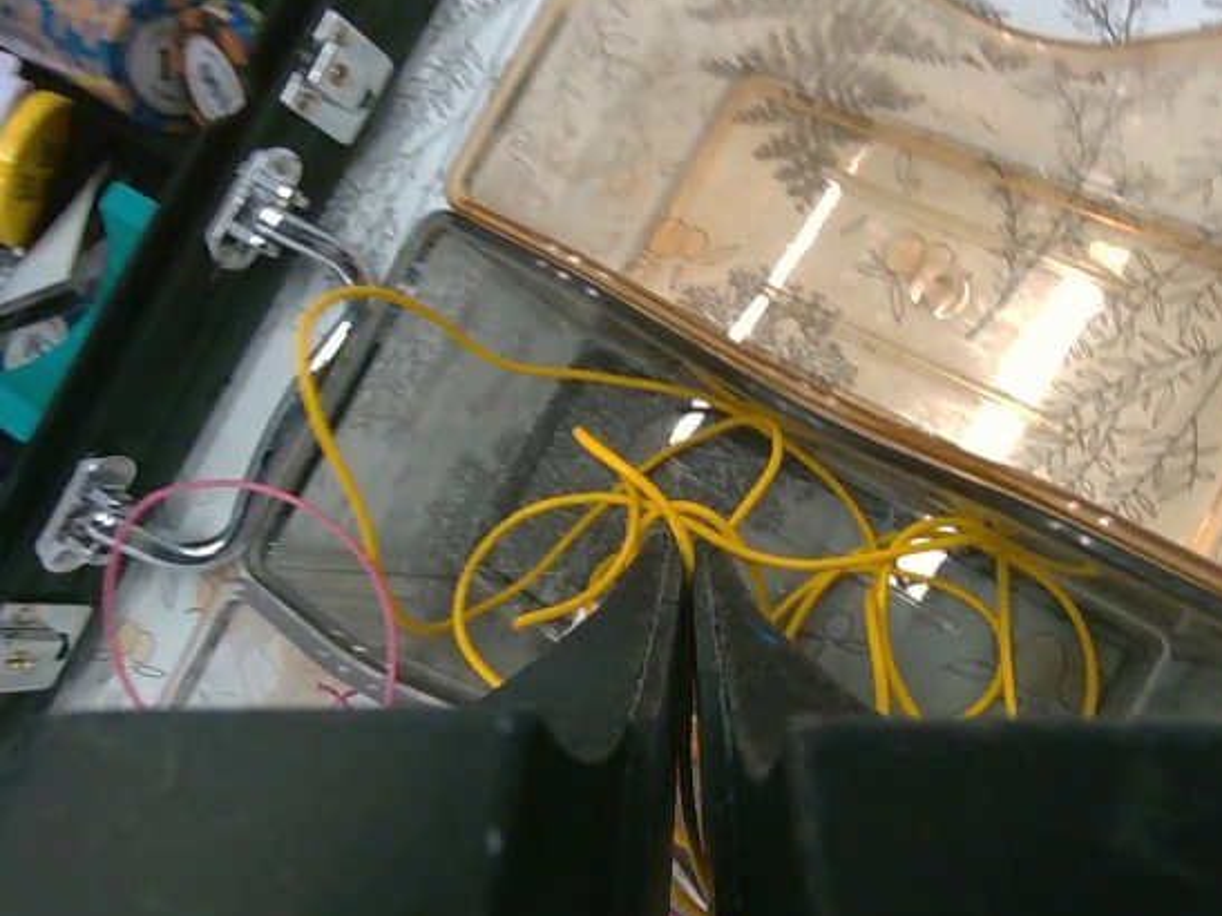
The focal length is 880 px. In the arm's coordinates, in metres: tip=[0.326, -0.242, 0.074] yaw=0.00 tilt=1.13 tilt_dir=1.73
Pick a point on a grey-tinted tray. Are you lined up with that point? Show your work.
Grey-tinted tray: pixel (427, 358)
Where the gripper would land if lowered straight down: (768, 584)
Error right in the image ≈ -0.058 m
Error up in the image ≈ 0.043 m
Image right, in the arm's axes = (cos(yaw), sin(yaw)) = (cos(0.00), sin(0.00)) = (1.000, 0.000)
Image up, in the arm's axes = (-sin(yaw), cos(yaw)) = (0.000, 1.000)
Move = error right × image right + error up × image up = -0.058 × (1.000, 0.000) + 0.043 × (0.000, 1.000) = (-0.058, 0.043) m
Target = tip + move = (0.326, -0.242) + (-0.058, 0.043) = (0.268, -0.199) m
Length of the move = √((-0.058)² + 0.043²) = 0.072 m
Lined up (within 0.02 m)? 0.072 ≥ 0.02, so no
